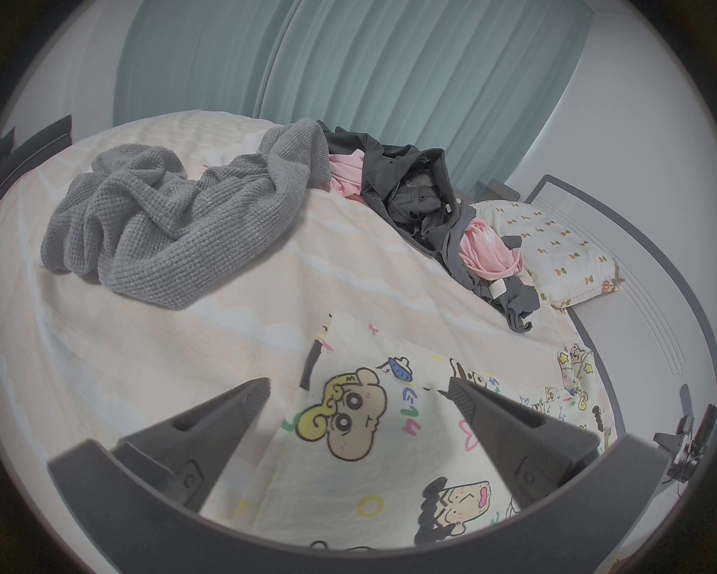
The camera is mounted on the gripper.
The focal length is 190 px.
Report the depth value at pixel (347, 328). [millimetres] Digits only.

119

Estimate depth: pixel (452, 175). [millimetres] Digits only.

1152

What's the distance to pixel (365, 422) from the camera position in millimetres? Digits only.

82

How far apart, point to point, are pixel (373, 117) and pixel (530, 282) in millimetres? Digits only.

1129

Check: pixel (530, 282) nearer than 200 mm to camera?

Nope

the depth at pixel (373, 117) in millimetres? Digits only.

883

